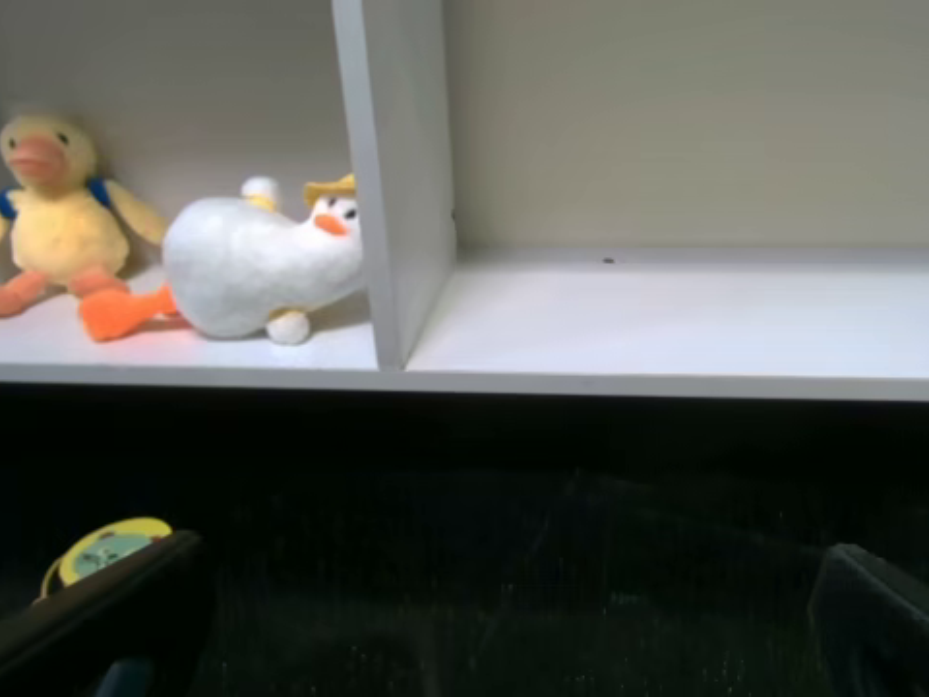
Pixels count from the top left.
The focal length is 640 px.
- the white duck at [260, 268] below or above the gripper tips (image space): Above.
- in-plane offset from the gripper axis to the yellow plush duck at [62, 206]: 0.294 m left and 0.033 m down.
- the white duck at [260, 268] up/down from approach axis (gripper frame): 0.044 m down.
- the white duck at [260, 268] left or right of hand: Left.
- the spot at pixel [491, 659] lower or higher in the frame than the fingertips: Lower.
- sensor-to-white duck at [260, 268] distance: 0.334 m.
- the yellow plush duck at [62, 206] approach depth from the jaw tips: 0.320 m.
